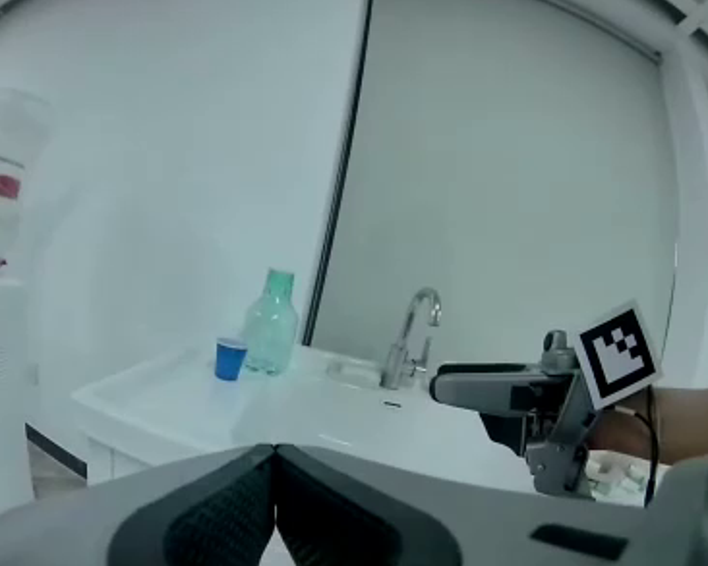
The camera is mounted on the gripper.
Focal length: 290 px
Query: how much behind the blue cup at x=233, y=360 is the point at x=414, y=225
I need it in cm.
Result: 41.2 cm
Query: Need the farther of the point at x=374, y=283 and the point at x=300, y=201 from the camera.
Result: the point at x=374, y=283
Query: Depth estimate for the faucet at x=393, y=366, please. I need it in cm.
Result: 71.9 cm
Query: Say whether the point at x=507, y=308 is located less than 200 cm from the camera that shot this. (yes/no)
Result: yes
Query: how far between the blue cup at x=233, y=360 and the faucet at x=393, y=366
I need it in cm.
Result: 39.1 cm
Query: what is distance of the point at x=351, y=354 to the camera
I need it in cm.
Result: 89.7 cm
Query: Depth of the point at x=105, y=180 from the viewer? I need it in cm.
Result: 75.5 cm
